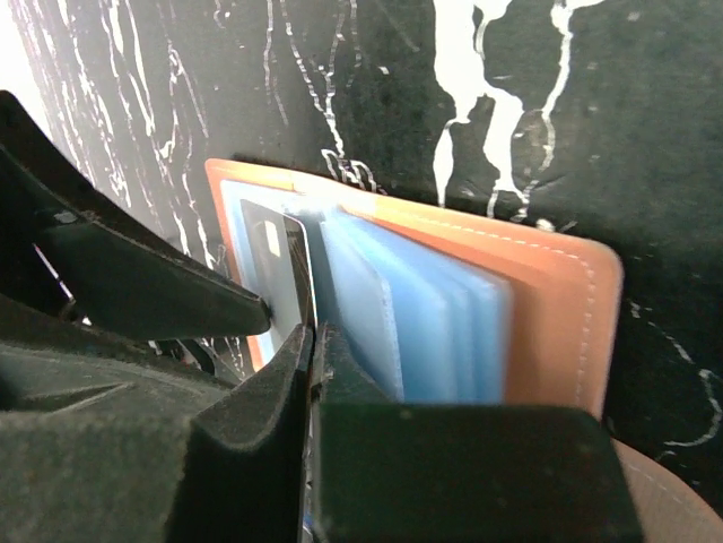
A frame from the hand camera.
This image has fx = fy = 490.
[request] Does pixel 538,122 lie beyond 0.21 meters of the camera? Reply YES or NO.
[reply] NO.
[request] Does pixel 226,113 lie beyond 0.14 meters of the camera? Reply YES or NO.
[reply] YES.
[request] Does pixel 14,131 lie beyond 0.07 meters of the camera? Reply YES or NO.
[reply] YES.
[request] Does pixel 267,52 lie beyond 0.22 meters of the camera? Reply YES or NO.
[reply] NO.
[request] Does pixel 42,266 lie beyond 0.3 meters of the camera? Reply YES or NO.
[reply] NO.
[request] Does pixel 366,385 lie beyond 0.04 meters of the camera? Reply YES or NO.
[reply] YES.
